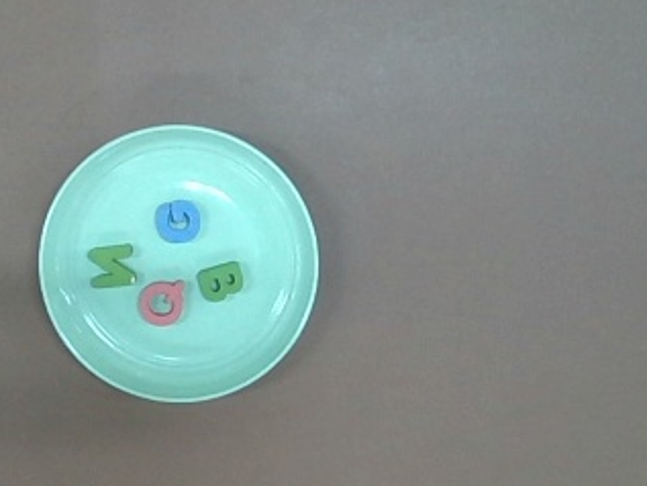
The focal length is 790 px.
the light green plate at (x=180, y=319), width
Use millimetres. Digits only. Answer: 199
